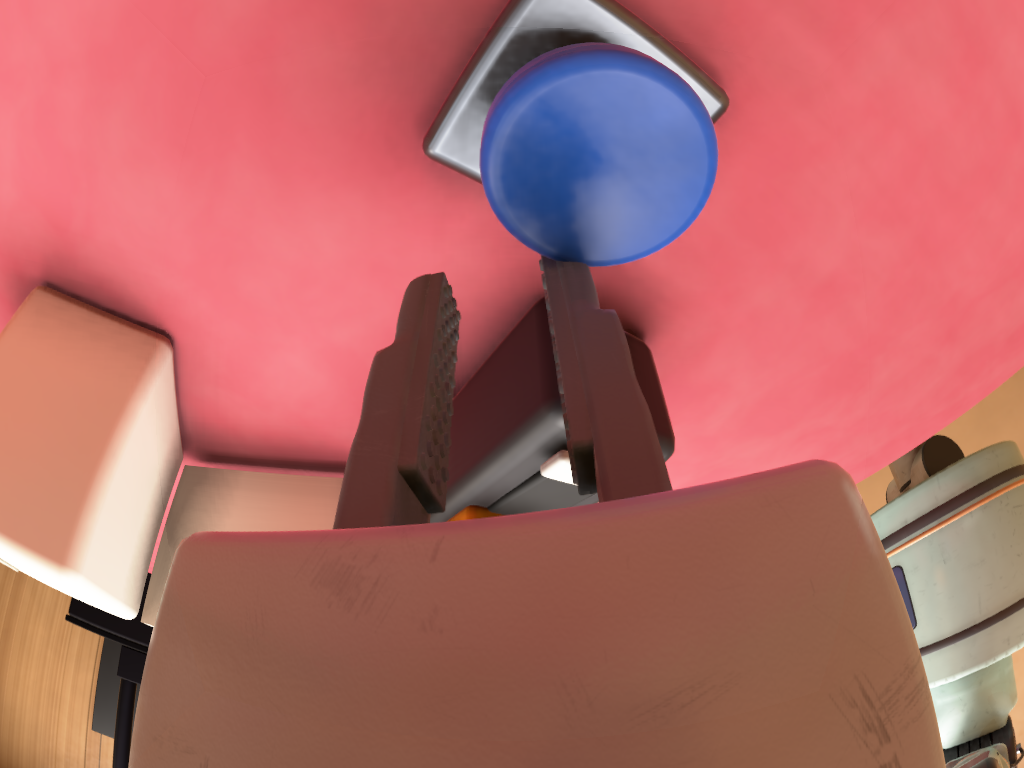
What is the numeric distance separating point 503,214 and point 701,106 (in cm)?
4.8

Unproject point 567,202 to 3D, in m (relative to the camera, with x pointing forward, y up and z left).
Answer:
(0.090, 0.038, -0.012)

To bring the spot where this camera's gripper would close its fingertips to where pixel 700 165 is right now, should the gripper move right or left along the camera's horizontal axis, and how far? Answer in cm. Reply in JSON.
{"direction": "right", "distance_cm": 4.4}

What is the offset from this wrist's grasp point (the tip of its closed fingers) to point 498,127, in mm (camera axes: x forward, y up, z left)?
(-52, 11, -2)

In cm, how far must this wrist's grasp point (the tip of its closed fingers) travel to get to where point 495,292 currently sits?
4.3

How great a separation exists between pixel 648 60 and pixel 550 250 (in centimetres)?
4.7

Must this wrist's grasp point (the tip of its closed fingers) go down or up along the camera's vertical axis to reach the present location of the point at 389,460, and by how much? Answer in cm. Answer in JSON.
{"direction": "down", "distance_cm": 5.0}

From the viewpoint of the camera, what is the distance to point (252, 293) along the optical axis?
16.6 cm

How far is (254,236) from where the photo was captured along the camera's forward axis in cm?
14.5

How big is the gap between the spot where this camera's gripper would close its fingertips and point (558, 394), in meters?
0.046

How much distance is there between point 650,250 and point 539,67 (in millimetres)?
49

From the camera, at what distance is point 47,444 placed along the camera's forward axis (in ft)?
0.383

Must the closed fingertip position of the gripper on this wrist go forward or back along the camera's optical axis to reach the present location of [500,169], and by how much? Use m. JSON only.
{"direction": "back", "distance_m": 0.045}

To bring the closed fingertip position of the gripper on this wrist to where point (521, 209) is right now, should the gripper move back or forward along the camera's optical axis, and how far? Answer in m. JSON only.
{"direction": "back", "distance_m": 0.038}

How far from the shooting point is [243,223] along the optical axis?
5.53 inches

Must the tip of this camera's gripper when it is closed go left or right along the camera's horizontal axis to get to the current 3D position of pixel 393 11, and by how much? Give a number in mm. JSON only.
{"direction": "left", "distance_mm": 28}

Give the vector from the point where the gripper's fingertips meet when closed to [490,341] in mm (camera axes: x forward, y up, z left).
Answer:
(64, -20, 5)

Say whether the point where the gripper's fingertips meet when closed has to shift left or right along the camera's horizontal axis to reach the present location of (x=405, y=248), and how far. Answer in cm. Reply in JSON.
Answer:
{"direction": "left", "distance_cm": 3.4}

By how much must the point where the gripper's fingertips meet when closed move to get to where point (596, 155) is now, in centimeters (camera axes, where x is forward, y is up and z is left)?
(-4.8, 0.7, -2.1)

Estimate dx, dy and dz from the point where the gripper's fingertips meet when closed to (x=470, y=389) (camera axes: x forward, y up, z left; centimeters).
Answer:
(6.8, -4.0, 1.4)
